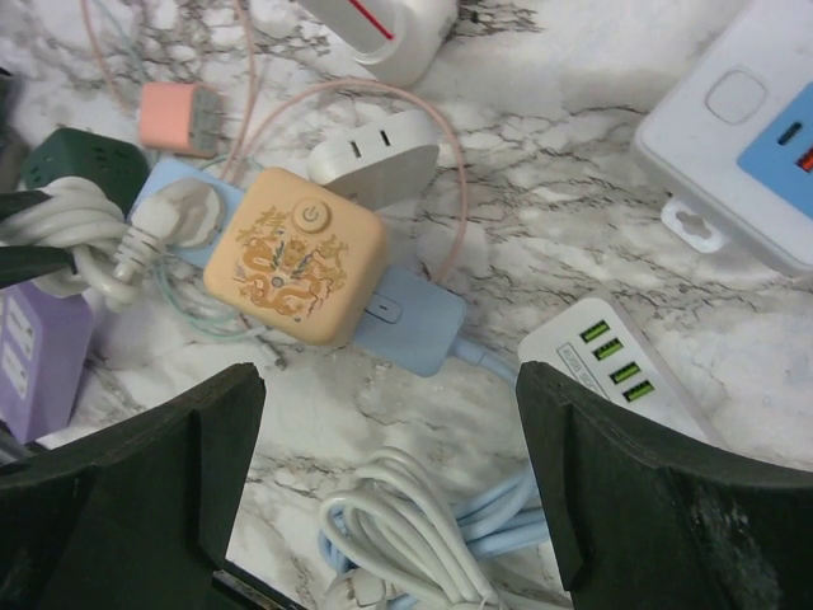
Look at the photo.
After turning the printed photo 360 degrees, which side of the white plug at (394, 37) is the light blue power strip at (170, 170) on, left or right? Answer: left
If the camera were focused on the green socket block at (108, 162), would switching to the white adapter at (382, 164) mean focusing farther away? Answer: no
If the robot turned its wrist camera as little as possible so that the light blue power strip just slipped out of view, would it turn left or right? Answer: right
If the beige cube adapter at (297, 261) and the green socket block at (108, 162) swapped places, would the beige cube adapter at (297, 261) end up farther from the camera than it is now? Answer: yes
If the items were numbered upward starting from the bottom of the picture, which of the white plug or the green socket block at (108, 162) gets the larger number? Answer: the white plug
